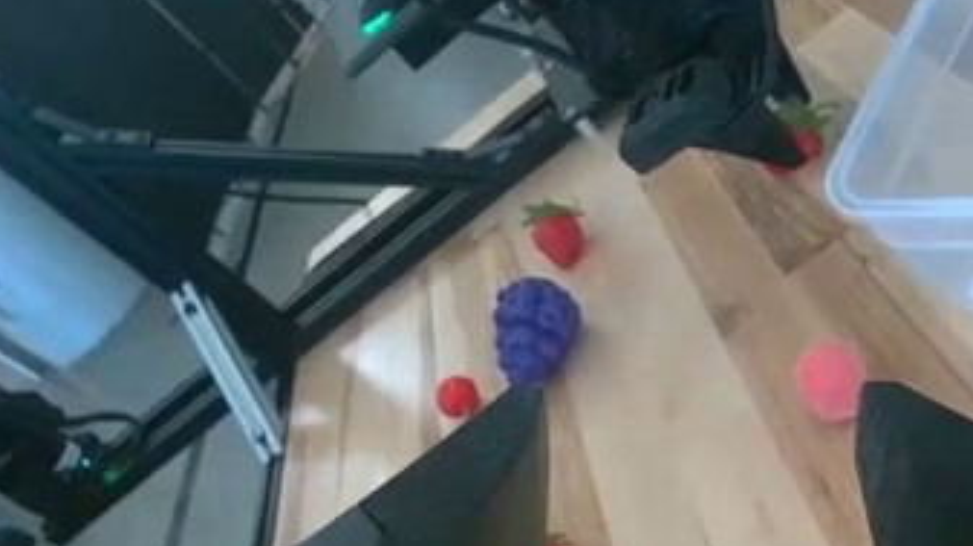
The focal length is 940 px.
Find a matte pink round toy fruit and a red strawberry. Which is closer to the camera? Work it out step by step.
Matte pink round toy fruit: at (832, 371), depth ≈ 37.8 cm
Red strawberry: at (550, 221), depth ≈ 59.4 cm
Comparison: 37.8 < 59.4
Answer: matte pink round toy fruit
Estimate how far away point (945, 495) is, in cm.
8.3
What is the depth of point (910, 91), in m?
0.377
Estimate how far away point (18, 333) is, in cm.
390.5
